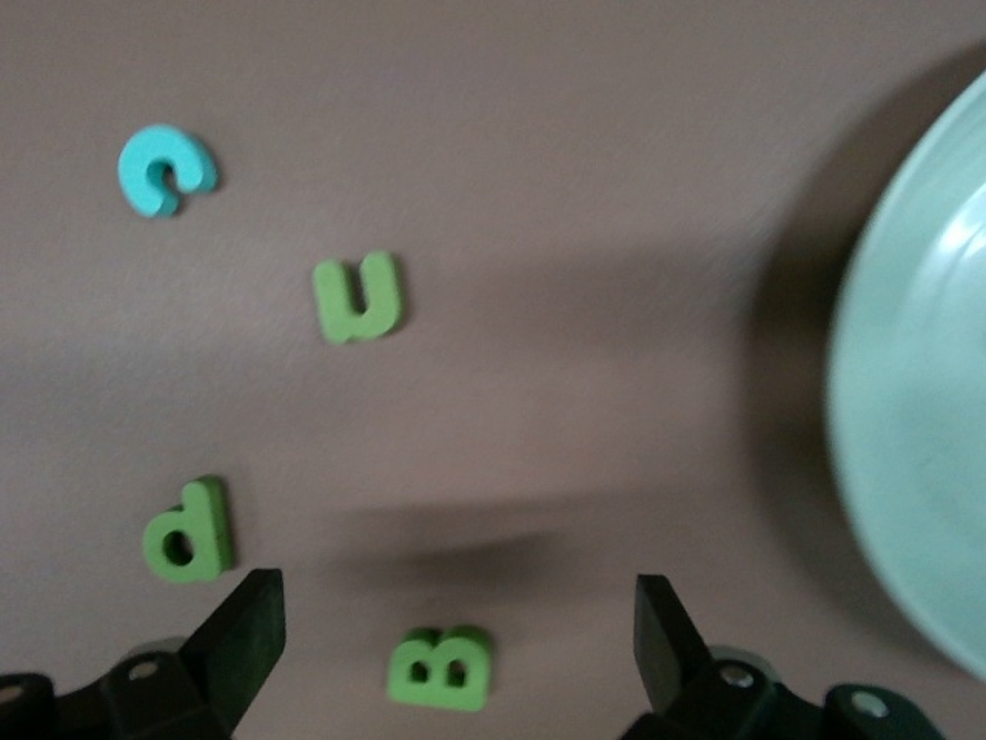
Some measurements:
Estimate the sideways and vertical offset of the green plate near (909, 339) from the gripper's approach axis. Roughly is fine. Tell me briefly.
Shift 13 centimeters to the right and 7 centimeters up.

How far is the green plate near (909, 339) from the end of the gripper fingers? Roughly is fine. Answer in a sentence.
The green plate near (909, 339) is located 15 centimeters from the end effector's fingertips.

